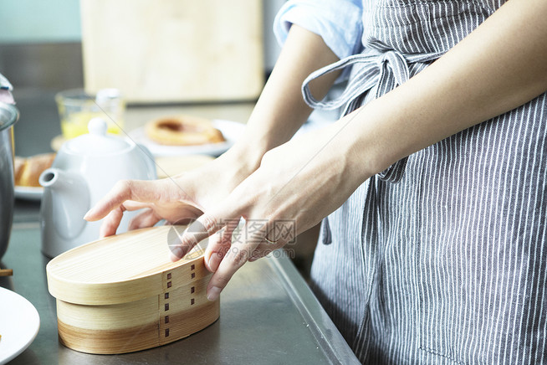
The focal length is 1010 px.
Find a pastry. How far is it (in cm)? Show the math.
Position in the image: (182, 131)
Opposite edges: (145, 129), (223, 136)
Apparent span = sqrt((223 - 145)**2 + (136 - 129)**2) = 78 px
True span ~ 14.1 cm
Depth = focal length * true span / apparent span = 1010 * 14.1 / 78 = 182.6 cm
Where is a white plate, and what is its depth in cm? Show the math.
Position in the image: (194, 149)
Opposite edges: (135, 142), (241, 134)
Apparent span = sqrt((241 - 135)**2 + (142 - 134)**2) = 106 px
True span ~ 18.4 cm
Depth = focal length * true span / apparent span = 1010 * 18.4 / 106 = 175.3 cm
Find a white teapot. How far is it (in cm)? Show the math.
Position in the image: (86, 185)
Opposite edges: (43, 252), (121, 136)
Apparent span = sqrt((121 - 43)**2 + (252 - 136)**2) = 140 px
True span ~ 16.5 cm
Depth = focal length * true span / apparent span = 1010 * 16.5 / 140 = 119.0 cm
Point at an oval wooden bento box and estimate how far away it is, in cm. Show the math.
Position in the image: (129, 293)
Opposite edges: (53, 296), (206, 288)
Apparent span = sqrt((206 - 53)**2 + (296 - 288)**2) = 153 px
True span ~ 15.4 cm
Depth = focal length * true span / apparent span = 1010 * 15.4 / 153 = 101.7 cm
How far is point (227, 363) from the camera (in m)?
1.012
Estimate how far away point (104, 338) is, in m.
1.016
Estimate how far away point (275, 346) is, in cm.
104.3
